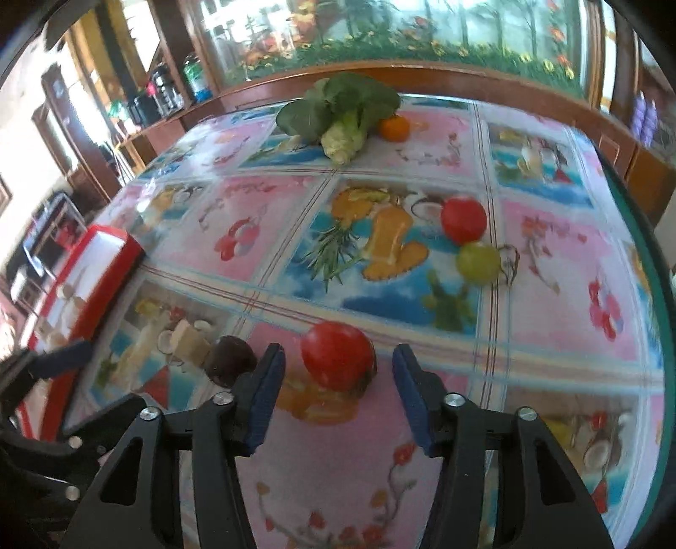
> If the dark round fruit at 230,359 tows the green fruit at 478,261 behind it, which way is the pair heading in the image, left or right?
left
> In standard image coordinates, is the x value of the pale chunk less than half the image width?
yes
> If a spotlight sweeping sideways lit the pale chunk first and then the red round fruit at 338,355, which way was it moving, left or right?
right
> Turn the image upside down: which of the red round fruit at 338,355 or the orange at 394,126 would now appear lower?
the orange
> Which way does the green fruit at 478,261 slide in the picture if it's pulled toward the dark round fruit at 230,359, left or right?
left
